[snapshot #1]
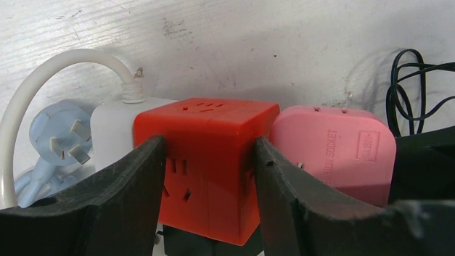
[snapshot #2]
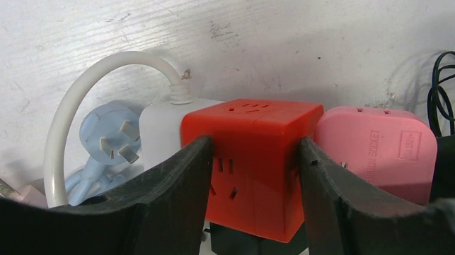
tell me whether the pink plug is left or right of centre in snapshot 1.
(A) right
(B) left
A
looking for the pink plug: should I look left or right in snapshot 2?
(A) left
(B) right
B
